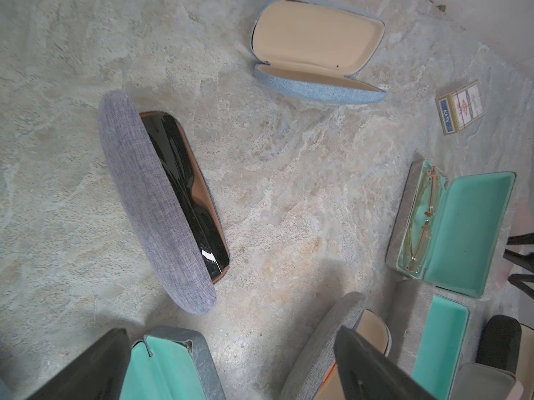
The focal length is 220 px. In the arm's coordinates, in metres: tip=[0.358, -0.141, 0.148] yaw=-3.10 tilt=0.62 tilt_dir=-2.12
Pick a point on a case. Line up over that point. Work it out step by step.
Case: pixel (313, 42)
Spot straight below the gripper: (201, 292)
Gap right in the image ≈ 0.143 m
Gap up in the image ≈ 0.234 m
Image right, in the arm's axes = (cos(yaw), sin(yaw)) = (cos(-3.10), sin(-3.10)) = (-0.999, -0.042)
Image up, in the arm's axes = (-sin(yaw), cos(yaw)) = (0.042, -0.999)
Move = gap right × image right + gap up × image up = 0.143 × (-0.999, -0.042) + 0.234 × (0.042, -0.999) = (-0.133, -0.240) m
Goal = tip + move = (0.358, -0.141) + (-0.133, -0.240) = (0.225, -0.381) m
Length of the move = √((-0.133)² + (-0.240)²) = 0.274 m
Lined up before the move (within 0.02 m)? 0.274 ≥ 0.02, so no
